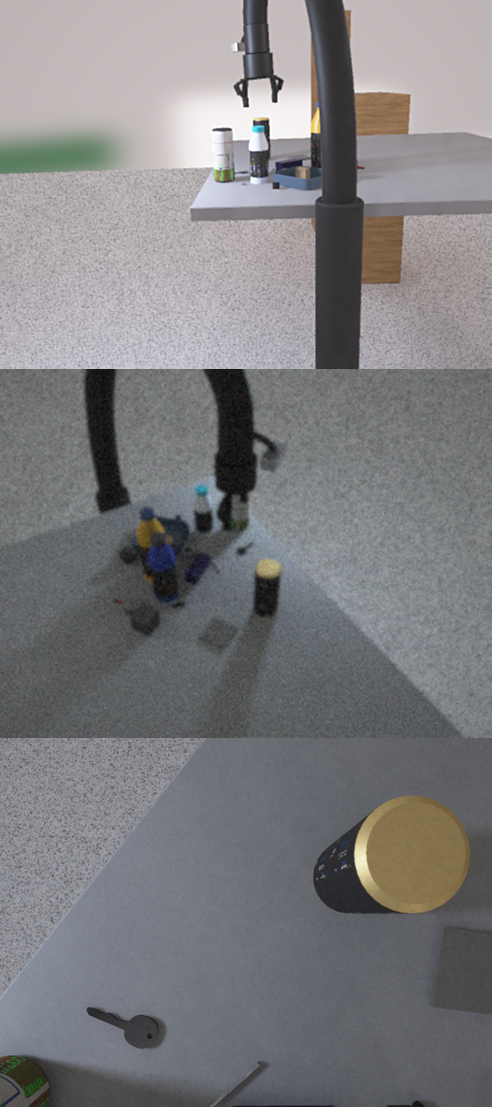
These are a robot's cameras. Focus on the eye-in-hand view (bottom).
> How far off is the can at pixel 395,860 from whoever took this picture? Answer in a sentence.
In this image, the depth of the can at pixel 395,860 is roughly 19.1 cm.
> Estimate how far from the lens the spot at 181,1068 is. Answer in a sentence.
The camera sees the spot at 181,1068 at a depth of 32.9 cm.
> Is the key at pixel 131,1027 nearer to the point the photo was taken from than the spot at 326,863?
no
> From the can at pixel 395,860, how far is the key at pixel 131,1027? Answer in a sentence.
The key at pixel 131,1027 lies at a distance from the can at pixel 395,860 of about 22.5 cm.
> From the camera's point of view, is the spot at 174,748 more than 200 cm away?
no
